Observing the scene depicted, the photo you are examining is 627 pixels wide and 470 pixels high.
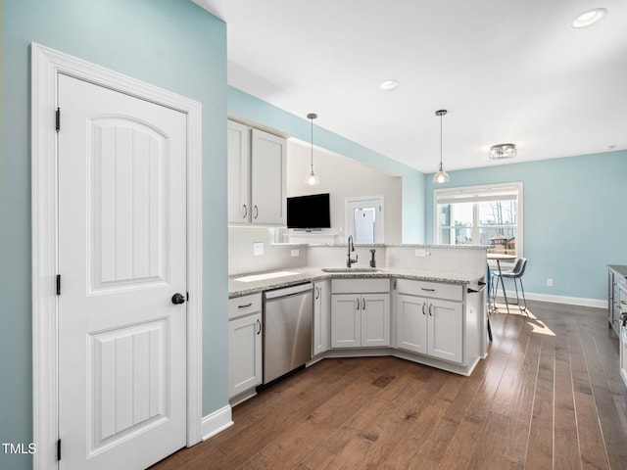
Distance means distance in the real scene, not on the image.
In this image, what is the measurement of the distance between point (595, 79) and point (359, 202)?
13.5 ft

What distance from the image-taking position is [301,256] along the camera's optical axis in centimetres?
390

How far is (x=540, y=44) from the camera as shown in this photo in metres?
2.25

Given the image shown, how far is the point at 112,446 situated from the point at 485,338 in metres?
3.24

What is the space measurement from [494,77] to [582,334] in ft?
10.9

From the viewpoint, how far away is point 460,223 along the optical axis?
6770mm

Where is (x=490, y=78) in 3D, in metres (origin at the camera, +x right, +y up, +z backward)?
(1.54, 1.36, -2.76)

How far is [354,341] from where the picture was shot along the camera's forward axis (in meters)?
3.18

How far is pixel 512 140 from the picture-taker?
4590 mm

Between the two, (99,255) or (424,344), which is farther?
(424,344)

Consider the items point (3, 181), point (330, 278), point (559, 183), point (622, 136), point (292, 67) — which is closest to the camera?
point (3, 181)

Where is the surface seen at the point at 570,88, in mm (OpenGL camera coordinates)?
(2385, 1358, -2949)

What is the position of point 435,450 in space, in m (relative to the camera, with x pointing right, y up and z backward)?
(0.71, -1.25, -1.84)

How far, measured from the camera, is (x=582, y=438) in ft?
6.35

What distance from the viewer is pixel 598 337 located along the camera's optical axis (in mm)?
3793

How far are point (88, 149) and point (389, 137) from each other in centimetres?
383

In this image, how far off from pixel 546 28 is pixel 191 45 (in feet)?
7.41

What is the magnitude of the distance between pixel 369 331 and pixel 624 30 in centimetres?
295

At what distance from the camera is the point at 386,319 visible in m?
3.20

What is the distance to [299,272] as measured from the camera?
3.33 metres

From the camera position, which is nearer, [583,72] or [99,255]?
[99,255]

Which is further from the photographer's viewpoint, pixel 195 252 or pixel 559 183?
pixel 559 183

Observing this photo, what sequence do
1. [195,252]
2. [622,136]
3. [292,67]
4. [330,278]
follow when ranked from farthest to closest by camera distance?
[622,136] → [330,278] → [292,67] → [195,252]
